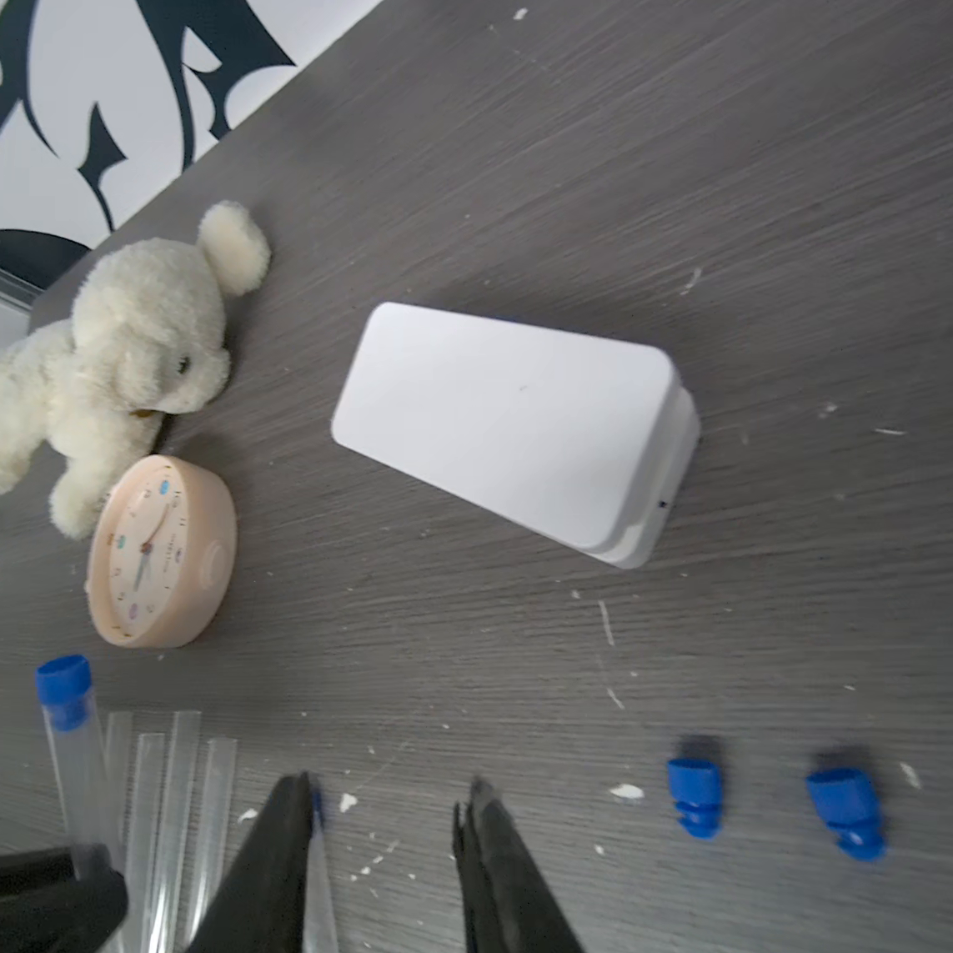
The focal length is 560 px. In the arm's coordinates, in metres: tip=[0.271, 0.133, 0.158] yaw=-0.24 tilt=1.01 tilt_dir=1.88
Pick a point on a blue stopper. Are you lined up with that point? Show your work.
Blue stopper: at (844, 798)
Going straight down, the gripper lands at: (667, 748)
Offset right in the image ~ 0.052 m
Offset up in the image ~ -0.009 m
Image right, in the arm's axes = (cos(yaw), sin(yaw)) = (cos(-0.24), sin(-0.24)) = (0.971, -0.238)
Image up, in the arm's axes = (-sin(yaw), cos(yaw)) = (0.238, 0.971)
Move = offset right * image right + offset up * image up = 0.052 * (0.971, -0.238) + (-0.009) * (0.238, 0.971) = (0.048, -0.021) m
Target = tip + move = (0.271, 0.133) + (0.048, -0.021) = (0.319, 0.112) m
Distance to move = sqrt(0.048**2 + (-0.021)**2) = 0.052 m
Lined up (within 0.02 m)? 0.052 >= 0.02, so no
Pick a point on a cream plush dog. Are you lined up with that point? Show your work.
Cream plush dog: at (77, 388)
Going straight down, the gripper lands at: (667, 748)
Offset right in the image ~ -0.287 m
Offset up in the image ~ 0.182 m
Image right, in the arm's axes = (cos(yaw), sin(yaw)) = (cos(-0.24), sin(-0.24)) = (0.971, -0.238)
Image up, in the arm's axes = (-sin(yaw), cos(yaw)) = (0.238, 0.971)
Move = offset right * image right + offset up * image up = -0.287 * (0.971, -0.238) + 0.182 * (0.238, 0.971) = (-0.235, 0.245) m
Target = tip + move = (0.271, 0.133) + (-0.235, 0.245) = (0.036, 0.378) m
Distance to move = sqrt((-0.235)**2 + 0.245**2) = 0.339 m
Lined up (within 0.02 m)? 0.339 >= 0.02, so no
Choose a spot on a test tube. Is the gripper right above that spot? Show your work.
Test tube: at (60, 676)
Going straight down, the gripper lands at: (667, 748)
Offset right in the image ~ -0.141 m
Offset up in the image ~ 0.020 m
Image right, in the arm's axes = (cos(yaw), sin(yaw)) = (cos(-0.24), sin(-0.24)) = (0.971, -0.238)
Image up, in the arm's axes = (-sin(yaw), cos(yaw)) = (0.238, 0.971)
Move = offset right * image right + offset up * image up = -0.141 * (0.971, -0.238) + 0.020 * (0.238, 0.971) = (-0.132, 0.053) m
Target = tip + move = (0.271, 0.133) + (-0.132, 0.053) = (0.139, 0.186) m
Distance to move = sqrt((-0.132)**2 + 0.053**2) = 0.142 m
Lined up (within 0.02 m)? 0.142 >= 0.02, so no
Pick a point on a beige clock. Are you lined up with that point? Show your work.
Beige clock: at (166, 527)
Going straight down, the gripper lands at: (667, 748)
Offset right in the image ~ -0.290 m
Offset up in the image ~ 0.115 m
Image right, in the arm's axes = (cos(yaw), sin(yaw)) = (cos(-0.24), sin(-0.24)) = (0.971, -0.238)
Image up, in the arm's axes = (-sin(yaw), cos(yaw)) = (0.238, 0.971)
Move = offset right * image right + offset up * image up = -0.290 * (0.971, -0.238) + 0.115 * (0.238, 0.971) = (-0.254, 0.181) m
Target = tip + move = (0.271, 0.133) + (-0.254, 0.181) = (0.017, 0.314) m
Distance to move = sqrt((-0.254)**2 + 0.181**2) = 0.312 m
Lined up (within 0.02 m)? 0.312 >= 0.02, so no
